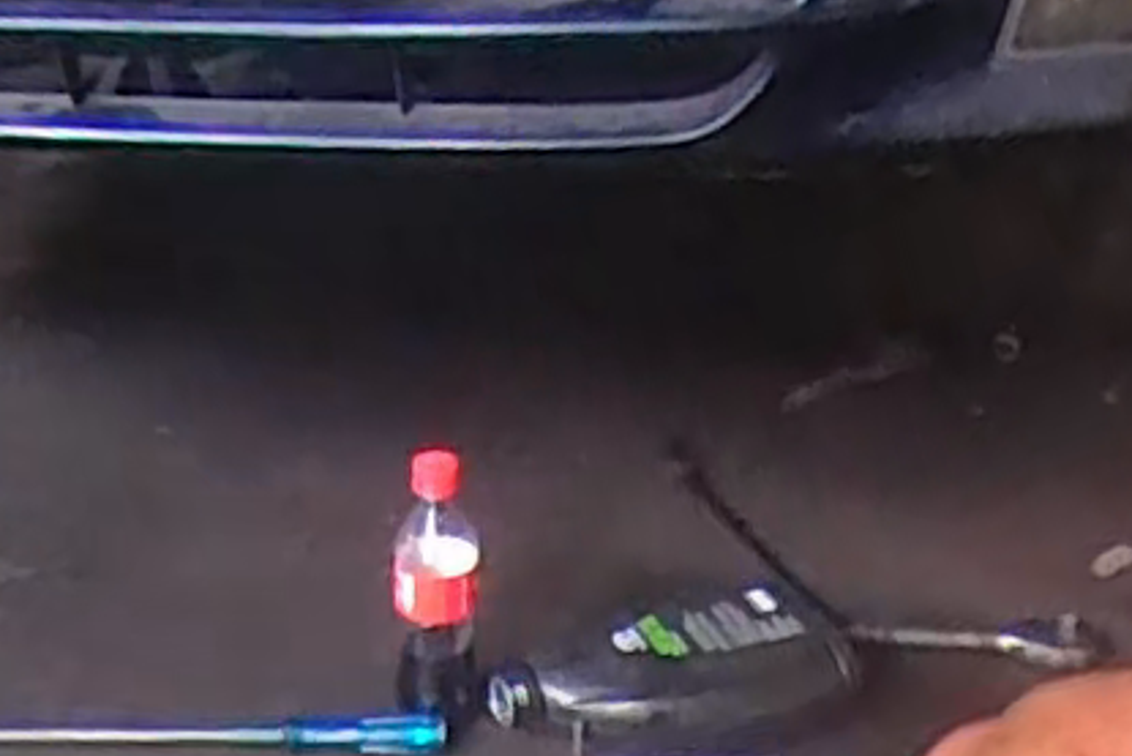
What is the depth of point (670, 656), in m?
1.017
